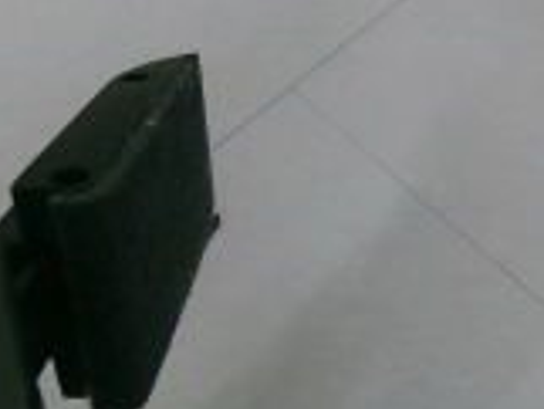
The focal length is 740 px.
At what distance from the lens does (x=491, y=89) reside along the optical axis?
6.65 inches

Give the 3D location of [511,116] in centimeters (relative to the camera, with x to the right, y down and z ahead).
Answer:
(5.6, -2.0, 16.5)

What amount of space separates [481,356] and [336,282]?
0.108 feet

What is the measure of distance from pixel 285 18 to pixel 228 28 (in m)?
0.01

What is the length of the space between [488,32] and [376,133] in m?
0.04

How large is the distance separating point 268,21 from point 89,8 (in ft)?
0.15

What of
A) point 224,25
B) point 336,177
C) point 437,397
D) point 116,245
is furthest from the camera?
point 224,25

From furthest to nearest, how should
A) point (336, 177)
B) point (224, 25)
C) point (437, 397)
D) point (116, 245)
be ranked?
point (224, 25) > point (336, 177) > point (437, 397) > point (116, 245)

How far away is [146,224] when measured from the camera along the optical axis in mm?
91

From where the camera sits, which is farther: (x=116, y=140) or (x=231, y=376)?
(x=231, y=376)

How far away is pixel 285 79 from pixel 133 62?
3.7 cm

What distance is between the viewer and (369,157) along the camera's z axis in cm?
16.4

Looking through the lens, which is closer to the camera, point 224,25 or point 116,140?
point 116,140

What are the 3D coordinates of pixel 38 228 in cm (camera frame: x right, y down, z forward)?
(-2.5, 0.2, 8.4)

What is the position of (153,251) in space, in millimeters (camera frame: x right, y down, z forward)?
(-14, 6, 94)

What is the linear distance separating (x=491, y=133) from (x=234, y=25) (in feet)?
0.23

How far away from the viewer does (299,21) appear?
183 millimetres

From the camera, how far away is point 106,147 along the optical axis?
0.292ft

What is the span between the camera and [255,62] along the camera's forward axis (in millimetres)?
178

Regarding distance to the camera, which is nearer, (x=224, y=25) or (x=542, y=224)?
(x=542, y=224)

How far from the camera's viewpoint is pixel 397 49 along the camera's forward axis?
17.6 centimetres

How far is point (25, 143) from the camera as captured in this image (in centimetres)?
17.3

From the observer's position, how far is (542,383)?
0.14 m
